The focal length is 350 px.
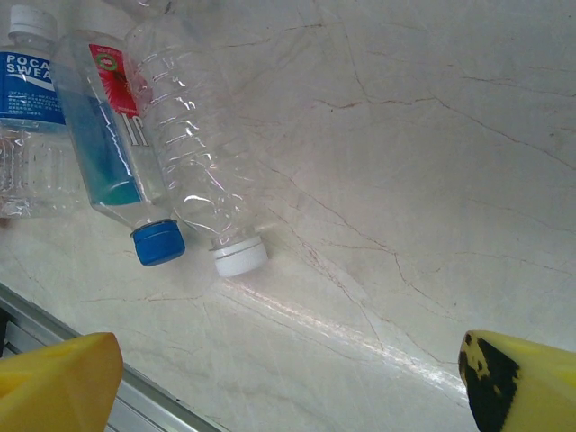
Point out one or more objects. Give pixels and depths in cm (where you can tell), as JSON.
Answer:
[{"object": "bench", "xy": [432, 162], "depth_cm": 18.8}, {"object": "white-capped clear bottle", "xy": [202, 171]}]

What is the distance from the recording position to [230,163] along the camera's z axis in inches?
9.44

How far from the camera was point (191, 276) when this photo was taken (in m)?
0.259

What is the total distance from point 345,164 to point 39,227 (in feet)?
0.994

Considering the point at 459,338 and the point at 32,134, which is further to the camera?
the point at 32,134

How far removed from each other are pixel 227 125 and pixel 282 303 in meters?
0.125

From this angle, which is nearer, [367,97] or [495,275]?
[495,275]

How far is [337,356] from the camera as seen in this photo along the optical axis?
21.4 centimetres

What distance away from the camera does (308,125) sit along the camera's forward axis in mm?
217

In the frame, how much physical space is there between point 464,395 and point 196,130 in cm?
20.7

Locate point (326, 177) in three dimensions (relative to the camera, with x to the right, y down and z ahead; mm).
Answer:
(26, -24, 213)

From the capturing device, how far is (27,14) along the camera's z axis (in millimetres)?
267

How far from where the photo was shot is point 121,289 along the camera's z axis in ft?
0.953

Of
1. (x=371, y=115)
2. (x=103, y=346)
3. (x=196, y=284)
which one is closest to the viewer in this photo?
(x=103, y=346)

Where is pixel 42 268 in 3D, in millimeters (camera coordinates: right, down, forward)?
(-231, 49, 336)

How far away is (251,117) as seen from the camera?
234 millimetres

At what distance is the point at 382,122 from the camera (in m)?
0.198

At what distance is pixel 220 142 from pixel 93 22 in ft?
0.586
